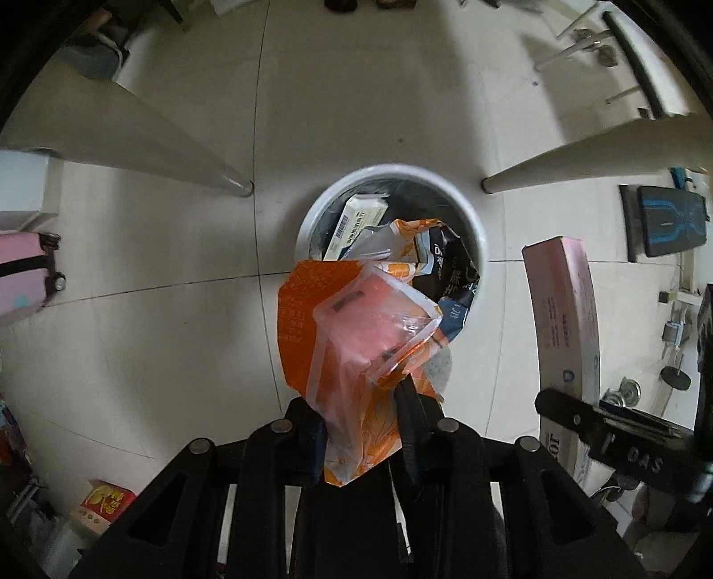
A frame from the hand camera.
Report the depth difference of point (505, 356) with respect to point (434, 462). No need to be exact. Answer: The depth gap between point (434, 462) and the farther point (505, 356) is 23 inches.
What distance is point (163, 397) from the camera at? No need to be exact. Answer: From where the picture was taken, point (163, 397) is about 24 inches away.
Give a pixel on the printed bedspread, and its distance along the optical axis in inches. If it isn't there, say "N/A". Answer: N/A
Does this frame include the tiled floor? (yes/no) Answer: yes
